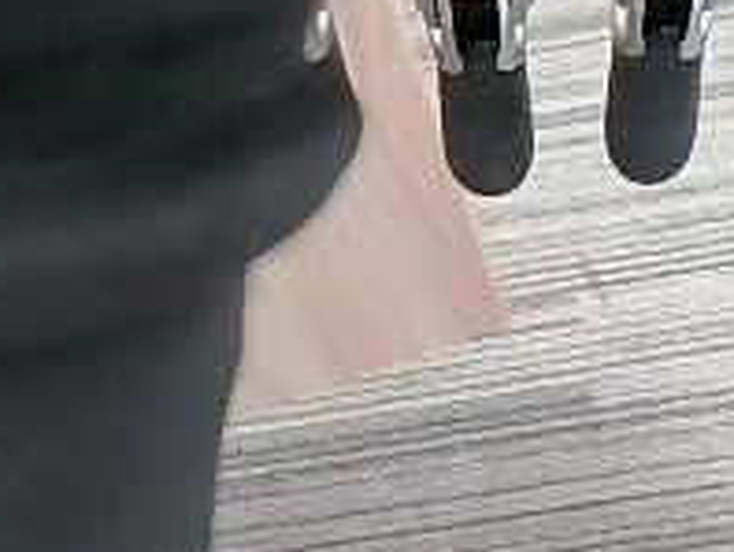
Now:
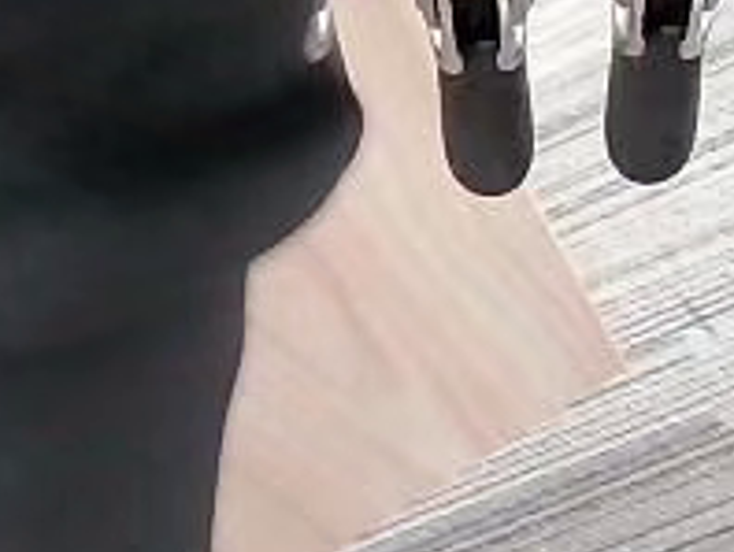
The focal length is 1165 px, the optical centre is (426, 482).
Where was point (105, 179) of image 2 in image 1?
on the gripper
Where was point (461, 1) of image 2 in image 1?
on the gripper
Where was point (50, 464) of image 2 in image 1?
on the gripper
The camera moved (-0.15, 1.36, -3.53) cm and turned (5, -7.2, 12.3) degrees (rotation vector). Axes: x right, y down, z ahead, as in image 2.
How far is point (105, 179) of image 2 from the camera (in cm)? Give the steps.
Same point in image 1: it moves with the camera, so can't triangulate
Estimated depth ≈ 5.3 cm
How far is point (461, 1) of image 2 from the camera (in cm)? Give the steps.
Same point in image 1: it moves with the camera, so can't triangulate
Estimated depth ≈ 16.3 cm
